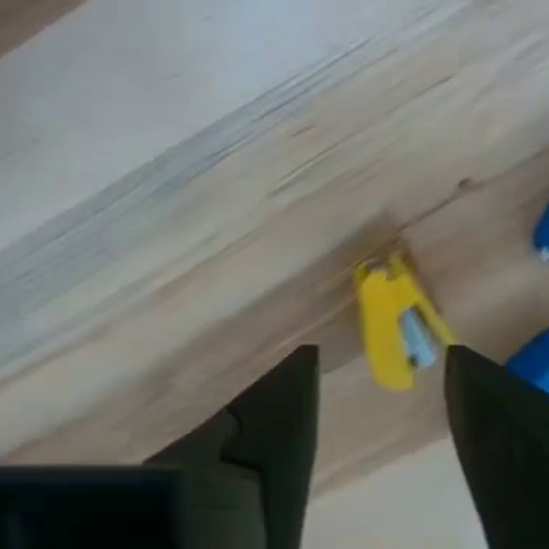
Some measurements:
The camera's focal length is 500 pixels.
gripper advance to level with the yellow stapler at x=403, y=325	38 mm
fingertip-to-yellow stapler at x=403, y=325 lateral offset	9 mm to the right
